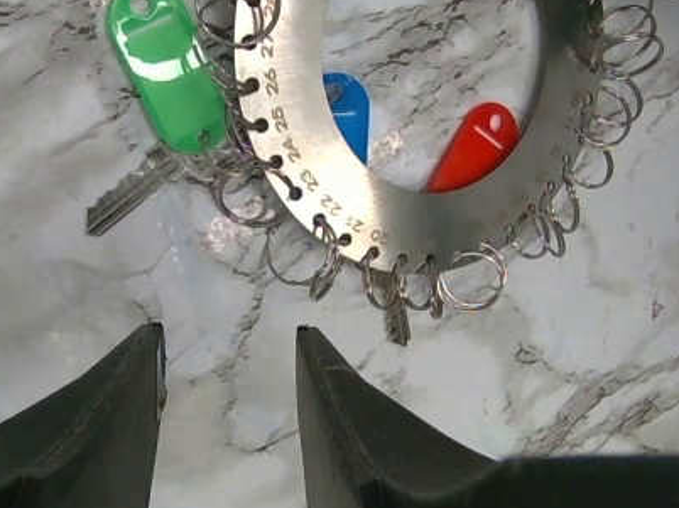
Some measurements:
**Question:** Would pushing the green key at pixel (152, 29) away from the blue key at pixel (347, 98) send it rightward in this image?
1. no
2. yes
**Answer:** 1

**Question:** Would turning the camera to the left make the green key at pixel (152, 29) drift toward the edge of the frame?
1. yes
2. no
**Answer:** 2

